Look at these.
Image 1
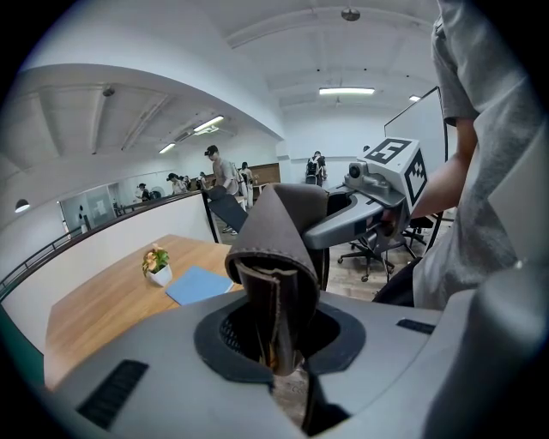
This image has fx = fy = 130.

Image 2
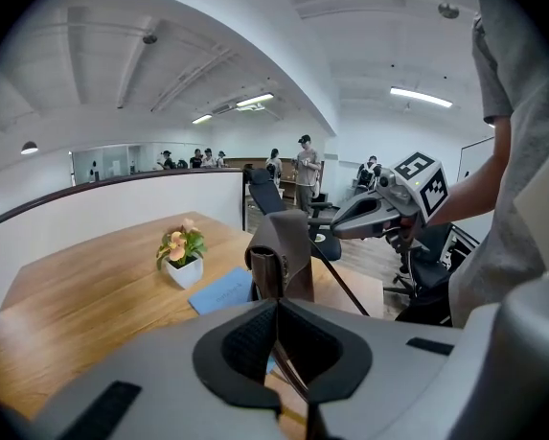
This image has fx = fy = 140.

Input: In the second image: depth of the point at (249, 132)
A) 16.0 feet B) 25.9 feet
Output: A)
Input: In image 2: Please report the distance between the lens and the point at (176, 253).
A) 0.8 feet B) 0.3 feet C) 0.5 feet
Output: A)
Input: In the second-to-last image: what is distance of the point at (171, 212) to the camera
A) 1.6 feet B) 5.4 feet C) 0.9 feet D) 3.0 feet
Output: D)
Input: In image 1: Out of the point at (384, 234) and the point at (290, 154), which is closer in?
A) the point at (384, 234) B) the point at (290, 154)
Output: A)
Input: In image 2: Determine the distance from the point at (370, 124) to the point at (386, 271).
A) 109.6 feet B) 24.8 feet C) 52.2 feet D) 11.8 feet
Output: D)
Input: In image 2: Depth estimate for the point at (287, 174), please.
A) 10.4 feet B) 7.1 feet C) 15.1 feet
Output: C)
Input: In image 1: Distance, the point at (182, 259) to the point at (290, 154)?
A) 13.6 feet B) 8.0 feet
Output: A)
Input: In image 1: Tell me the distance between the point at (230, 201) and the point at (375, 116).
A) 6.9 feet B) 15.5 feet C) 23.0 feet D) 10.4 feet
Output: B)
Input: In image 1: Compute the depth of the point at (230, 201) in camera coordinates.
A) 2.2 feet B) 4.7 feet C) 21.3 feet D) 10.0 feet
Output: B)
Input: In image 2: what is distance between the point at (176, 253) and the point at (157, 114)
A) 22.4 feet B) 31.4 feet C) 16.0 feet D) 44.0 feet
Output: A)
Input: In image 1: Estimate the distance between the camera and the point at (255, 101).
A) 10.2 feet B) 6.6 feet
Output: B)
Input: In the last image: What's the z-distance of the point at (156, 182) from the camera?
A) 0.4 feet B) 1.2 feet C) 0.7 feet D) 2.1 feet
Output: D)
